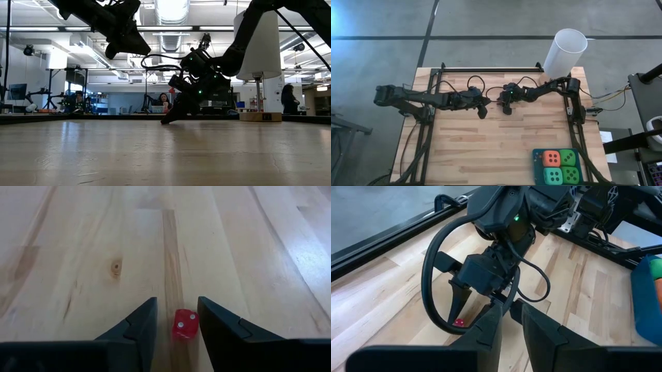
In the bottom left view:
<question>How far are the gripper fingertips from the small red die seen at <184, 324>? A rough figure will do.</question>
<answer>2 centimetres.</answer>
